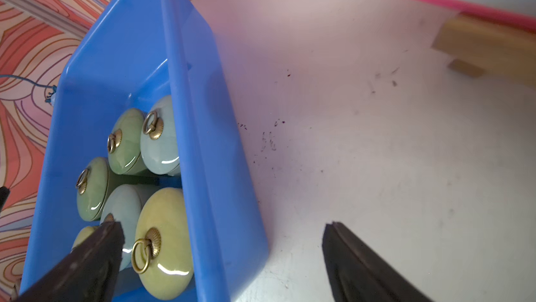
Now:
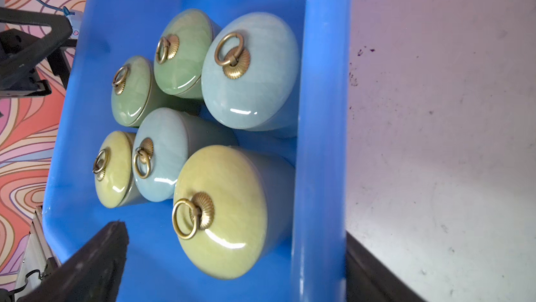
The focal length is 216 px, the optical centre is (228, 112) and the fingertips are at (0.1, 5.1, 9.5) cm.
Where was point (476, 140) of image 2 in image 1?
[350, 192]
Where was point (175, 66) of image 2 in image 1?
[122, 150]
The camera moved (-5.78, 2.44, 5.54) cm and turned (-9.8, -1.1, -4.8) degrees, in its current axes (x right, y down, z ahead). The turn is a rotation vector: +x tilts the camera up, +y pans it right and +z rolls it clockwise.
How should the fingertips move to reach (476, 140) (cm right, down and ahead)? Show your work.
Same point in image 1: (350, 192)
Lens distortion: small
Corrected for the turn = (350, 192) rotated by (9.8, 1.1, 4.8) degrees = (344, 162)
Parallax in x = 344 − 476 = -132 px
Pixels from centre = 344 − 228 = 116 px
Depth = (focal length × move right − pixels from centre × move ahead) ÷ parallax = (216 × (-5.78) − 116 × 5.54) ÷ (-132) = (-1248.48 − 642.64) ÷ (-132) = -1891.12 ÷ (-132) = 14.3 cm
Right of the camera ≈ 16.6 cm
Down from the camera ≈ 1.7 cm
From the fingertips = (right, down, depth) − fingertips = (16.6, 1.7, 14.3) − (0.1, 5.1, 9.5) = (16.5, -3.4, 4.8) cm
Between the fingers? no
